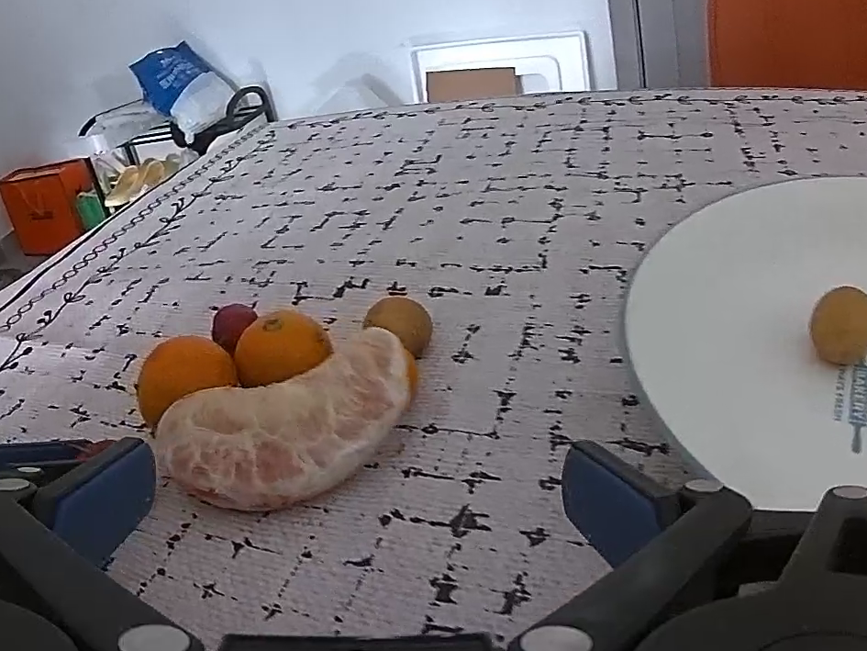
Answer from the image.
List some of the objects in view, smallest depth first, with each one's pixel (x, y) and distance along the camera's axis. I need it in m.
1. peeled pomelo segment: [292, 442], 0.212 m
2. small orange fruit: [176, 368], 0.236 m
3. small orange fruit: [280, 346], 0.246 m
4. blue plastic bag: [176, 82], 1.880 m

